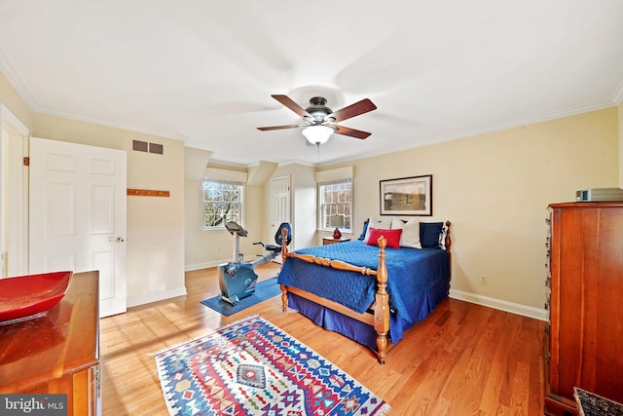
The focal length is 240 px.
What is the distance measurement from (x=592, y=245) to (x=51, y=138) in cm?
491

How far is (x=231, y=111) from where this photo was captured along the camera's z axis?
2.66 m

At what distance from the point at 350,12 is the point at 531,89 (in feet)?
6.41

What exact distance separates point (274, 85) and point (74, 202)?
262cm

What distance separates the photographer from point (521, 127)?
290cm

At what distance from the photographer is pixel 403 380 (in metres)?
1.82

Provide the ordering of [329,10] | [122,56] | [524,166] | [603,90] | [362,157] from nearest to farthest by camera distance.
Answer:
[329,10] → [122,56] → [603,90] → [524,166] → [362,157]

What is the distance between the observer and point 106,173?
112 inches

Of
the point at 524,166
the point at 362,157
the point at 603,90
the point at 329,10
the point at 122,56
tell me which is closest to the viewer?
the point at 329,10

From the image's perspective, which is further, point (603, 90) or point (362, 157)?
point (362, 157)

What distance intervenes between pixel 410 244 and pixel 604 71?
7.80 ft

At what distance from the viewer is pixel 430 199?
145 inches

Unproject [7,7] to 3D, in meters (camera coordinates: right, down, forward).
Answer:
(-1.69, -1.11, 1.31)

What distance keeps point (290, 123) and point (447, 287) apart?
3174 millimetres

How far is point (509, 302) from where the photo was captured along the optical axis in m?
2.99

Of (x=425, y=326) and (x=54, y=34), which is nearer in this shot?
(x=54, y=34)

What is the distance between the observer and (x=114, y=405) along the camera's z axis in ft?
5.19

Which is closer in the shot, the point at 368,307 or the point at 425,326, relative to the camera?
the point at 368,307

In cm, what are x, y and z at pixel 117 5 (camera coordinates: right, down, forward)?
(-107, -112, 130)

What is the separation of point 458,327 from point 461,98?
2.42 metres

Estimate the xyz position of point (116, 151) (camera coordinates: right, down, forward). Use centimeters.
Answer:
(-240, -69, 290)

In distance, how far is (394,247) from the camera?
3350 mm

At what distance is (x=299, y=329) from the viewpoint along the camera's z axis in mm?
2561
